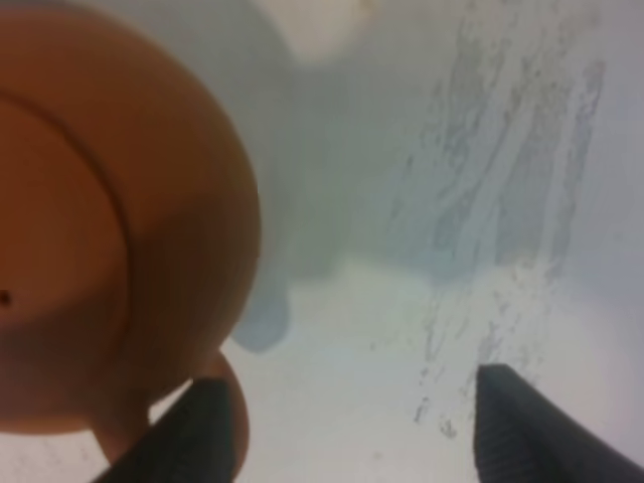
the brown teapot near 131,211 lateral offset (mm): left by 36
